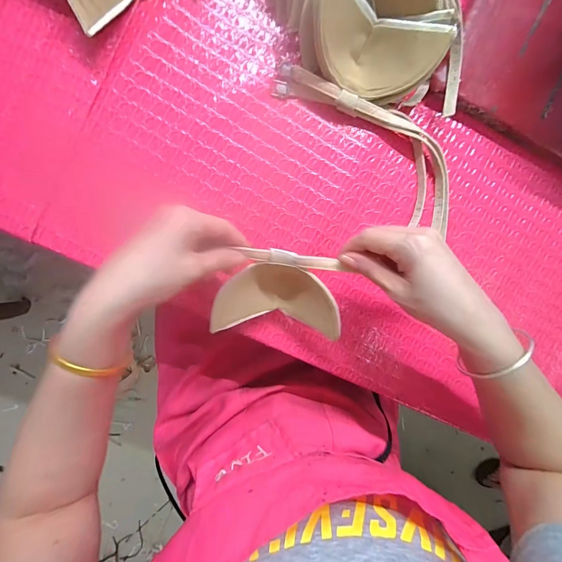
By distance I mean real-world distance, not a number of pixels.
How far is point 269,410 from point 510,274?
0.326 meters

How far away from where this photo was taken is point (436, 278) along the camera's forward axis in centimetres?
22.0

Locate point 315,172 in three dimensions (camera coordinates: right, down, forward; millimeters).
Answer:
(37, -114, 334)

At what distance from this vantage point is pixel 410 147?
1.115ft

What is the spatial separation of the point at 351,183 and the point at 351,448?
298 millimetres

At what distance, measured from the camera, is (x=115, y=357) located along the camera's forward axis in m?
0.233

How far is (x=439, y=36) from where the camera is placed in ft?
0.923

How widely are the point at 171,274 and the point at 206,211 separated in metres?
0.126

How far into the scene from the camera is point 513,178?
357 millimetres

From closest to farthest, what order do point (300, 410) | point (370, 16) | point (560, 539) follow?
point (560, 539) → point (370, 16) → point (300, 410)

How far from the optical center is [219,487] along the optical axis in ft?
0.945

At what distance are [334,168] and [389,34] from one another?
12.4 centimetres

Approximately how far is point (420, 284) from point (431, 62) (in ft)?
0.708

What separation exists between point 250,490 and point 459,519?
160mm

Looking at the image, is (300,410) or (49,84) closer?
(49,84)

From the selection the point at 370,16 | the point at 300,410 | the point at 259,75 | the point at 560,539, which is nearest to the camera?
the point at 560,539

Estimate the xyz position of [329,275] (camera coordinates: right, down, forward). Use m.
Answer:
(0.052, -0.006, 0.345)

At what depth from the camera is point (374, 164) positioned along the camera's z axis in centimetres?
33.8

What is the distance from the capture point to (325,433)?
1.216 feet

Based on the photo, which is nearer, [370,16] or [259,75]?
[370,16]

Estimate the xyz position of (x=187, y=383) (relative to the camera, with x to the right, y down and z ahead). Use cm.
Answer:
(-13.0, 14.3, 44.1)

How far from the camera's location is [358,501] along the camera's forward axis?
24.7 centimetres

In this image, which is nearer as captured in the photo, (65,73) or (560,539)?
(560,539)
